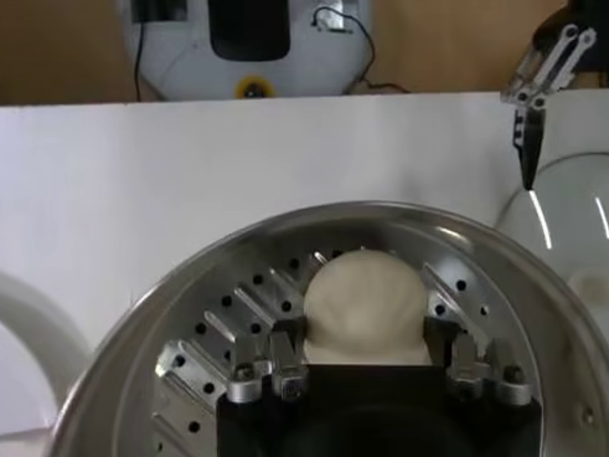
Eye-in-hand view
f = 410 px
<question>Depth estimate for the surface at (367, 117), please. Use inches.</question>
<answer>Estimated at 16.2 inches.</answer>
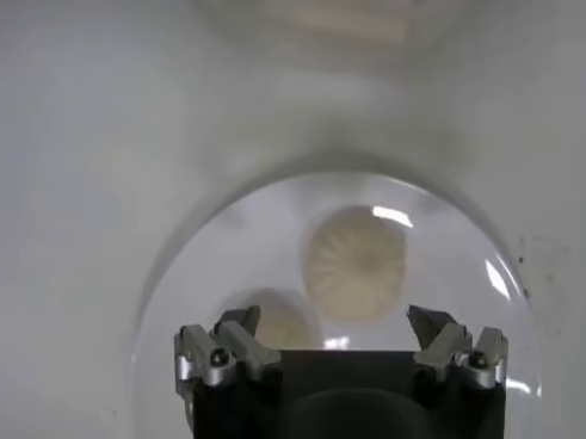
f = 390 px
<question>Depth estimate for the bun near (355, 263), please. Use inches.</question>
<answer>Estimated at 11.7 inches.</answer>
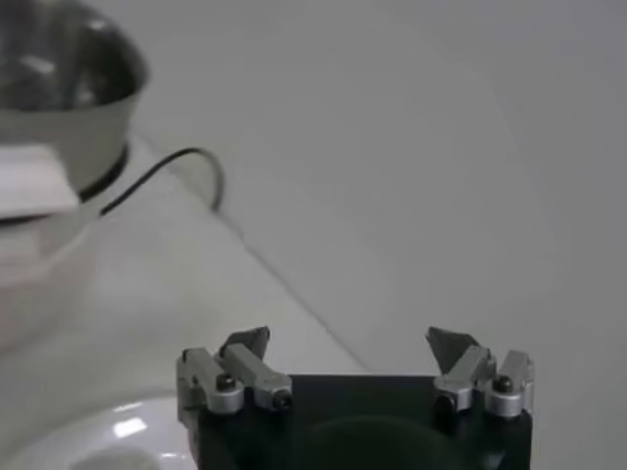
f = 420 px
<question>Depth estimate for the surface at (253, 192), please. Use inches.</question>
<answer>Estimated at 20.7 inches.</answer>
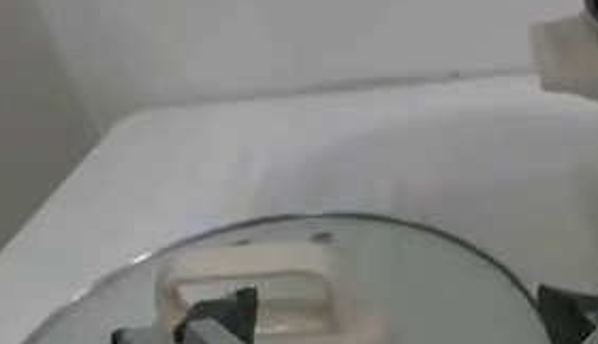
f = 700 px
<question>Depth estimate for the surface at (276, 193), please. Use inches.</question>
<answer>Estimated at 20.5 inches.</answer>
